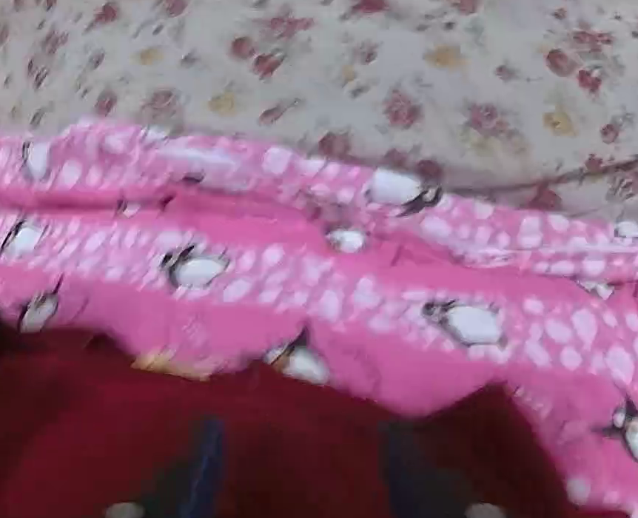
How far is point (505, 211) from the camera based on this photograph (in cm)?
30.7

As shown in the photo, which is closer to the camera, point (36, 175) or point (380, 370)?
point (380, 370)

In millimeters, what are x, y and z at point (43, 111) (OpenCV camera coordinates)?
(-282, -162, 391)

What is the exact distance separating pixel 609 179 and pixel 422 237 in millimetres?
155

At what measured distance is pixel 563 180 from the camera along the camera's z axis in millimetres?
293

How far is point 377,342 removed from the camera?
0.787ft

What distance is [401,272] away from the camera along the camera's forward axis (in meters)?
0.298

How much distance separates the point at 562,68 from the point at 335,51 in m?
0.183

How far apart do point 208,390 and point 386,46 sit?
286 mm

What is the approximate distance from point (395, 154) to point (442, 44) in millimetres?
107

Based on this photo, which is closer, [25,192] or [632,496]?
[632,496]

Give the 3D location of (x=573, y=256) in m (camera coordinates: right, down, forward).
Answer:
(0.180, -0.006, 0.285)

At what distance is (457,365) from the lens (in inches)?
9.02

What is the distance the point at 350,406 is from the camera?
185mm

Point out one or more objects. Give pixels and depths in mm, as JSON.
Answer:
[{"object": "pink cloth", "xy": [540, 308], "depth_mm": 268}, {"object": "flowered bedsheet", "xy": [392, 26], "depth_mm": 330}]

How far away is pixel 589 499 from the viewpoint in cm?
14.8

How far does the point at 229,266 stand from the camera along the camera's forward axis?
306 mm

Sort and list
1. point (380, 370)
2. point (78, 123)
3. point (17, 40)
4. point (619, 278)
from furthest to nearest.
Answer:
1. point (17, 40)
2. point (78, 123)
3. point (619, 278)
4. point (380, 370)
